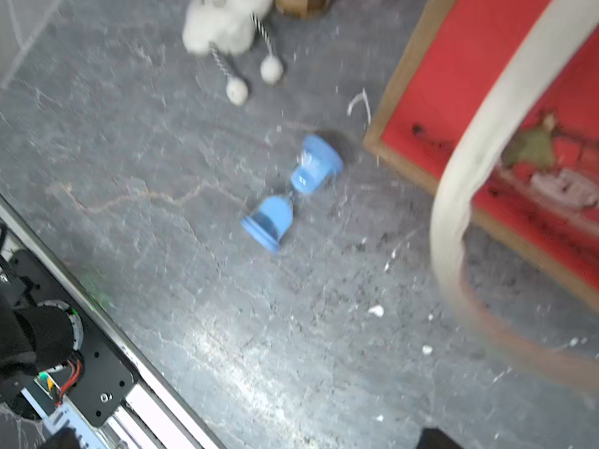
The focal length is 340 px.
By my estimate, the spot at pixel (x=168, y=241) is 13.6 inches from the camera.
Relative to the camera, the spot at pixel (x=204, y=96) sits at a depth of 14.2 inches.
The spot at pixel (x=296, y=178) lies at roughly 13.0 inches from the camera.
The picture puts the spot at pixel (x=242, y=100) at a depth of 13.8 inches.
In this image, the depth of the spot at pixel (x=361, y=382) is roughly 12.5 inches.
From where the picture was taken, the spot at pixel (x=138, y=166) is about 14.1 inches away.
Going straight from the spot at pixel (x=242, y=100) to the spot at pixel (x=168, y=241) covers 6.1 inches.
